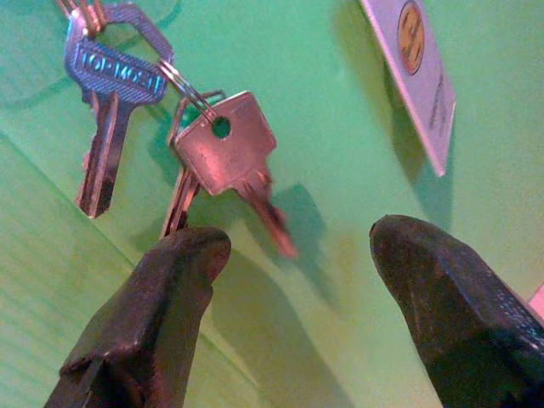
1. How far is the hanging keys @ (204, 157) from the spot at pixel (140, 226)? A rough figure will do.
3 cm
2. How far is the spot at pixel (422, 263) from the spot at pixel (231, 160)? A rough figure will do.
6 cm
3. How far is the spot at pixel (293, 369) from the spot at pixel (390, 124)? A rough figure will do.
11 cm
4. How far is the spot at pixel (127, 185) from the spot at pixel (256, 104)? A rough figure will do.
4 cm
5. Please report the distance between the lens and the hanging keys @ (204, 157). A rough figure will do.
10 cm
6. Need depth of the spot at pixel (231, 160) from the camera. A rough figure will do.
10 cm
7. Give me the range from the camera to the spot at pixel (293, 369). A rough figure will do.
15 cm
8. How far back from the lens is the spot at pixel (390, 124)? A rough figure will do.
14 cm
